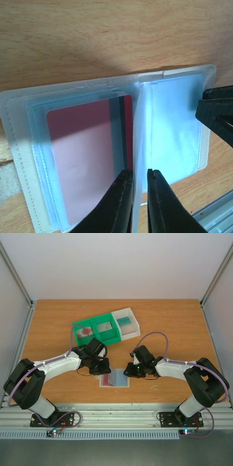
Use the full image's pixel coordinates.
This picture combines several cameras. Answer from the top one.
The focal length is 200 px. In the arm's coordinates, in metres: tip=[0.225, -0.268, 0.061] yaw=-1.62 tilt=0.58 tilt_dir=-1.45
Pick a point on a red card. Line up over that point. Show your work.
Red card: pixel (80, 152)
Where the gripper would land: (101, 138)
Error right in the image ≈ -0.015 m
Error up in the image ≈ -0.007 m
Image right, in the arm's axes = (cos(yaw), sin(yaw)) = (cos(-1.62), sin(-1.62)) = (-0.049, -0.999)
Image up, in the arm's axes = (-sin(yaw), cos(yaw)) = (0.999, -0.049)
Move = error right * image right + error up * image up = -0.015 * (-0.049, -0.999) + (-0.007) * (0.999, -0.049) = (-0.006, 0.015) m
Goal = tip + move = (0.225, -0.268) + (-0.006, 0.015) = (0.219, -0.253) m
Distance to move = sqrt((-0.006)^2 + 0.015^2) = 0.016 m
Already lined up (within 0.02 m)? 0.016 < 0.02, so yes
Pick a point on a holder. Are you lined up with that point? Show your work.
Holder: pixel (10, 122)
Where the gripper would land: (101, 138)
Error right in the image ≈ -0.049 m
Error up in the image ≈ 0.023 m
Image right, in the arm's axes = (cos(yaw), sin(yaw)) = (cos(-1.62), sin(-1.62)) = (-0.049, -0.999)
Image up, in the arm's axes = (-sin(yaw), cos(yaw)) = (0.999, -0.049)
Move = error right * image right + error up * image up = -0.049 * (-0.049, -0.999) + 0.023 * (0.999, -0.049) = (0.025, 0.048) m
Goal = tip + move = (0.225, -0.268) + (0.025, 0.048) = (0.250, -0.220) m
Distance to move = sqrt(0.025^2 + 0.048^2) = 0.054 m
Lined up (within 0.02 m)? 0.054 >= 0.02, so no
